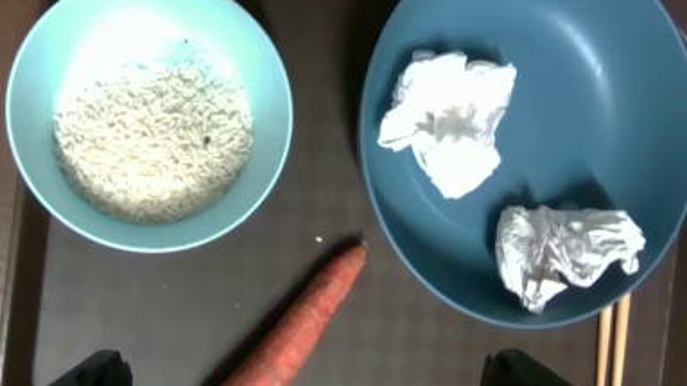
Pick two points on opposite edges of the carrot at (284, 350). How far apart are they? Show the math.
Real span ~ 2.2 cm
Endpoints: (266, 336), (301, 364)
Span in pixels = sqrt((301 - 266)**2 + (364 - 336)**2) = 45 px
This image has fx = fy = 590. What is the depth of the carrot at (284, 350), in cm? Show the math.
Distance = focal length * real span / span in pixels = 590 * 2.2 / 45 = 28.8 cm
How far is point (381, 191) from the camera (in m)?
0.314
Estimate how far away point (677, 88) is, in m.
0.322
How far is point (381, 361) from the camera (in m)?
0.328
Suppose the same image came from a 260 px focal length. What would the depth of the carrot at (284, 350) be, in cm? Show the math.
Distance = focal length * real span / span in pixels = 260 * 2.2 / 45 = 12.7 cm
